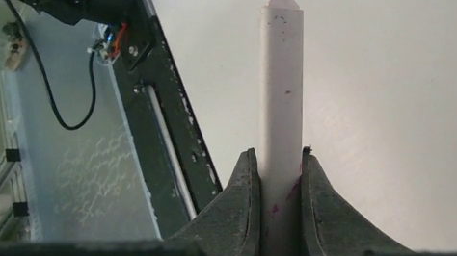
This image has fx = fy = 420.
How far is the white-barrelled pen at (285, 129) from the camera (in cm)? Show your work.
Physical span: about 1.1 cm
Opposite edges: (261, 129), (301, 130)
Span in the image = sqrt((301 - 261)^2 + (130 - 129)^2) = 40 px
Depth = focal length * physical span / span in the image = 420 * 1.1 / 40 = 11.6 cm
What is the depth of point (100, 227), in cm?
61.4
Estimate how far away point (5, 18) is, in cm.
87.4
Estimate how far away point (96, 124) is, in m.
0.649
